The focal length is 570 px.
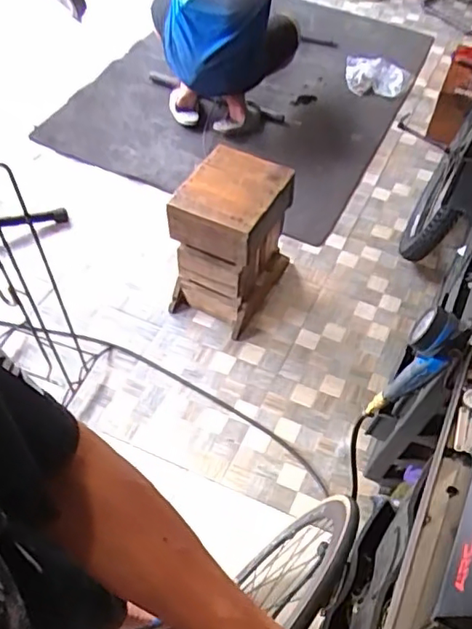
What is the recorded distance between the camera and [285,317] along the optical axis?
1855 mm

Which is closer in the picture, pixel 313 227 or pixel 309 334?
pixel 309 334

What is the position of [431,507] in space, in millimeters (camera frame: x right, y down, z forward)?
(222, 219, 622)

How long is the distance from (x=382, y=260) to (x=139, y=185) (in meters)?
0.91

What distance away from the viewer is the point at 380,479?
1.47 meters

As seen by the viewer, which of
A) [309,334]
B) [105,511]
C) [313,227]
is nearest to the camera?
[105,511]

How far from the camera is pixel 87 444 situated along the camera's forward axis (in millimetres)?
420

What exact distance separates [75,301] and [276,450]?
2.654 ft

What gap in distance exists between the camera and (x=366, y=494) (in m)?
1.50

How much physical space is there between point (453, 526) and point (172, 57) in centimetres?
207.6

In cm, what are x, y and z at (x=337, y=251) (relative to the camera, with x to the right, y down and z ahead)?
(35.9, -21.7, 206.0)

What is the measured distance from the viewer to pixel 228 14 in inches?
75.12

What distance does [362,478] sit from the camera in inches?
58.94

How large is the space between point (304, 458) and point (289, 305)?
0.54 meters

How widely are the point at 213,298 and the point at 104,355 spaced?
37.1cm

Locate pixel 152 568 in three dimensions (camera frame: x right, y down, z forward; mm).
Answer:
(-63, 190, 414)

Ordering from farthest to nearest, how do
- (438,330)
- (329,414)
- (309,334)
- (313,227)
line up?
(313,227) → (309,334) → (329,414) → (438,330)

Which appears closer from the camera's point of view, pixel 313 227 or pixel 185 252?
pixel 185 252

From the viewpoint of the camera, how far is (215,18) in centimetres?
193.5

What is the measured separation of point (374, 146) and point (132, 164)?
3.224 ft

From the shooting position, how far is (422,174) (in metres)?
2.25

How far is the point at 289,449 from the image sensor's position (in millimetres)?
1566

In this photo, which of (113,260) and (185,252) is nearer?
(185,252)
